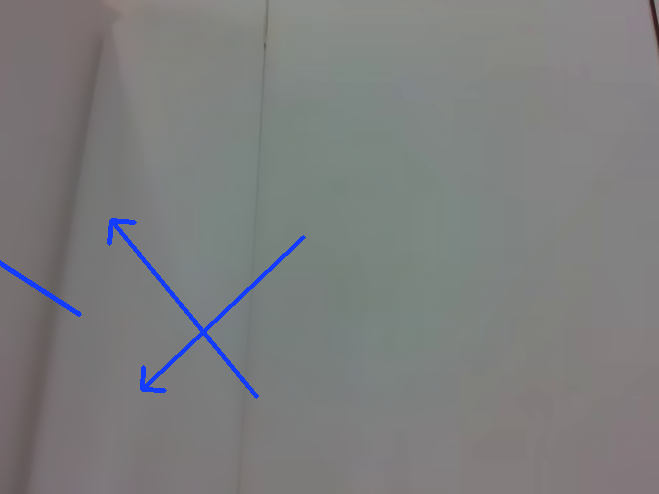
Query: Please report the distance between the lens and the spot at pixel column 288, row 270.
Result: 593 mm from the camera.
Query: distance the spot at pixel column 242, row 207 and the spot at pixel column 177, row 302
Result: Roughly 136 mm in a straight line.
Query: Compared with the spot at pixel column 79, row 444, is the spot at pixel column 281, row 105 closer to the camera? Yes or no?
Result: Yes.
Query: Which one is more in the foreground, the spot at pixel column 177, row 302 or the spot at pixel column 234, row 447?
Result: Going with the spot at pixel column 234, row 447.
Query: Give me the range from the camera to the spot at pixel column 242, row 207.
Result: 674 mm from the camera.
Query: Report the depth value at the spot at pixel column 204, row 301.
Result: It's about 680 mm away.
